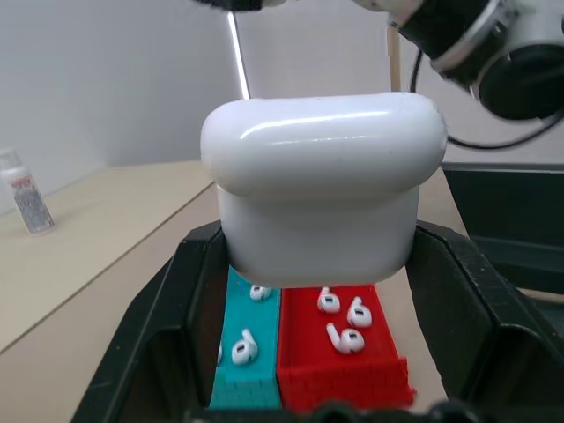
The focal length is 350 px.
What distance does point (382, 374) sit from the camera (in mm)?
184

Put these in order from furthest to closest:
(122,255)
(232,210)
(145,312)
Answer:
(122,255) → (232,210) → (145,312)

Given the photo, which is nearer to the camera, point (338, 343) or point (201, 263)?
point (201, 263)

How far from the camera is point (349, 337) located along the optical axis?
0.730ft

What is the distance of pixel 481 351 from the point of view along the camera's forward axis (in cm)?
6.1

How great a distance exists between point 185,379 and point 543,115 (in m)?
0.287

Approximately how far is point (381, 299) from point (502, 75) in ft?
0.594

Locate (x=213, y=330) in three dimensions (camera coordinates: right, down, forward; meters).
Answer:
(-0.015, 0.025, 0.076)

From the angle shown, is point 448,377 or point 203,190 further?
point 203,190

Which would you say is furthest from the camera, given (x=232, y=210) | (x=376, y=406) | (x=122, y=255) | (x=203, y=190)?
(x=203, y=190)

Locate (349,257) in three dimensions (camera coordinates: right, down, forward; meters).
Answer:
(0.017, 0.011, 0.088)

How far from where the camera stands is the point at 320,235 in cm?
8.5

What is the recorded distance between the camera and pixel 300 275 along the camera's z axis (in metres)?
0.089

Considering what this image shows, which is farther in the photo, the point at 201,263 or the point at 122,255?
the point at 122,255

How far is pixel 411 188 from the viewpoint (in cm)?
7.7

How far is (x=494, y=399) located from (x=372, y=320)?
7.35 inches

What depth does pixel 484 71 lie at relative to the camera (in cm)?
24.4

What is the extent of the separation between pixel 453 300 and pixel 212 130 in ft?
0.195

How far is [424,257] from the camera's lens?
0.084m

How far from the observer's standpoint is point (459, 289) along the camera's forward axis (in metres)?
0.067

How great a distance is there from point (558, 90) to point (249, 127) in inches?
10.05

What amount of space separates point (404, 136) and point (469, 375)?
0.047 meters

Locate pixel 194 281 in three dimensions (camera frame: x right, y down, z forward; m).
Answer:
(-0.017, 0.013, 0.067)
